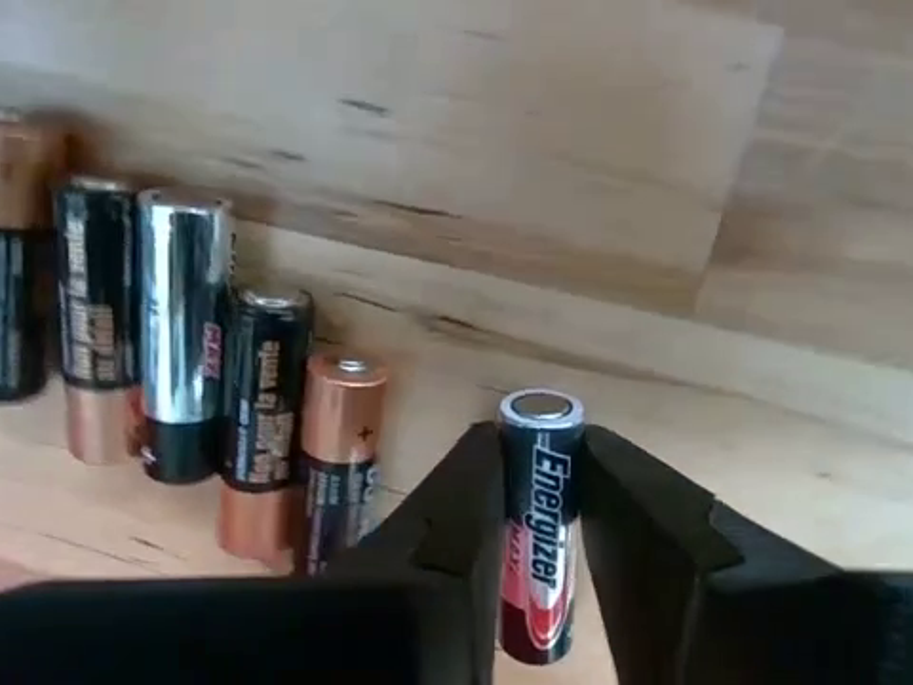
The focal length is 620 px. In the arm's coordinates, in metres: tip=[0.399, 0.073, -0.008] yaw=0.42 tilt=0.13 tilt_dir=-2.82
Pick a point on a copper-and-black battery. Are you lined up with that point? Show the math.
Copper-and-black battery: pixel (347, 377)
Going straight down, the gripper lands at: (552, 446)
Error right in the image: about -0.033 m
Error up in the image: about 0.015 m
Image right, in the arm's axes = (cos(yaw), sin(yaw)) = (cos(0.42), sin(0.42)) = (0.913, 0.408)
Image up, in the arm's axes = (-sin(yaw), cos(yaw)) = (-0.408, 0.913)
Move = error right * image right + error up * image up = -0.033 * (0.913, 0.408) + 0.015 * (-0.408, 0.913) = (-0.036, 0.000) m
New position = tip + move = (0.399, 0.073) + (-0.036, 0.000) = (0.363, 0.073) m
Distance to move = sqrt((-0.036)^2 + 0.000^2) = 0.036 m
Lined up (within 0.02 m)? 0.036 >= 0.02, so no
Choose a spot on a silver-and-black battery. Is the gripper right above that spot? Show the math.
Silver-and-black battery: pixel (185, 238)
Going straight down, the gripper lands at: (552, 446)
Error right in the image: about -0.057 m
Error up in the image: about 0.037 m
Image right, in the arm's axes = (cos(yaw), sin(yaw)) = (cos(0.42), sin(0.42)) = (0.913, 0.408)
Image up, in the arm's axes = (-sin(yaw), cos(yaw)) = (-0.408, 0.913)
Move = error right * image right + error up * image up = -0.057 * (0.913, 0.408) + 0.037 * (-0.408, 0.913) = (-0.067, 0.011) m
New position = tip + move = (0.399, 0.073) + (-0.067, 0.011) = (0.332, 0.084) m
Distance to move = sqrt((-0.067)^2 + 0.011^2) = 0.068 m
Lined up (within 0.02 m)? 0.068 >= 0.02, so no
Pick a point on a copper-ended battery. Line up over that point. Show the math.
Copper-ended battery: pixel (96, 200)
Going straight down, the gripper lands at: (552, 446)
Error right in the image: about -0.071 m
Error up in the image: about 0.043 m
Image right, in the arm's axes = (cos(yaw), sin(yaw)) = (cos(0.42), sin(0.42)) = (0.913, 0.408)
Image up, in the arm's axes = (-sin(yaw), cos(yaw)) = (-0.408, 0.913)
Move = error right * image right + error up * image up = -0.071 * (0.913, 0.408) + 0.043 * (-0.408, 0.913) = (-0.082, 0.010) m
New position = tip + move = (0.399, 0.073) + (-0.082, 0.010) = (0.317, 0.083) m
Distance to move = sqrt((-0.082)^2 + 0.010^2) = 0.083 m
Lined up already (within 0.02 m)? 0.083 >= 0.02, so no
